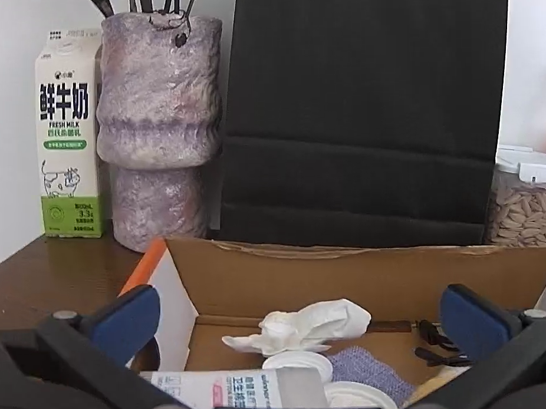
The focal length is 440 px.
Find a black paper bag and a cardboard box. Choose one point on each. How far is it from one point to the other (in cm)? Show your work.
Black paper bag: pixel (368, 55), depth ≈ 38.7 cm
Cardboard box: pixel (217, 289), depth ≈ 31.9 cm
Gap across the image ≈ 23.1 cm
Depth gap = 38.7 - 31.9 = 6.8 cm
Distance = √(gap across the image² + depth gap²) = √(23.1² + 6.8²) = 24.1 cm
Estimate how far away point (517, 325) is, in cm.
9.4
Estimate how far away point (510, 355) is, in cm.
7.5
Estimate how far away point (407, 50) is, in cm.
38.1
